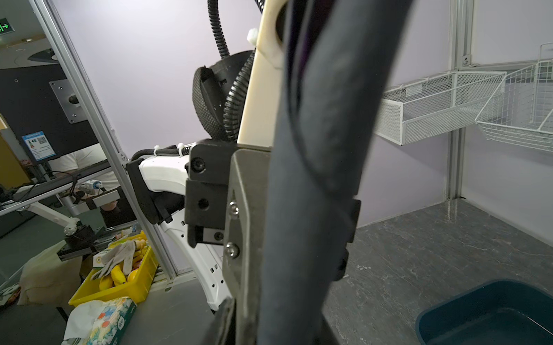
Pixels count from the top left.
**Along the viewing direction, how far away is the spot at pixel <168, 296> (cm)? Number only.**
70.4

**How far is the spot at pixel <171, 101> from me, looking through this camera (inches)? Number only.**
25.2

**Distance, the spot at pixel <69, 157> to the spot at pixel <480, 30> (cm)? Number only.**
124.1

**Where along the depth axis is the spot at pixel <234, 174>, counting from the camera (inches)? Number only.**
4.3

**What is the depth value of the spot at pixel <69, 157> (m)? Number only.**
0.710

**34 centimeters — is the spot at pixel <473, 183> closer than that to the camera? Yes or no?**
no

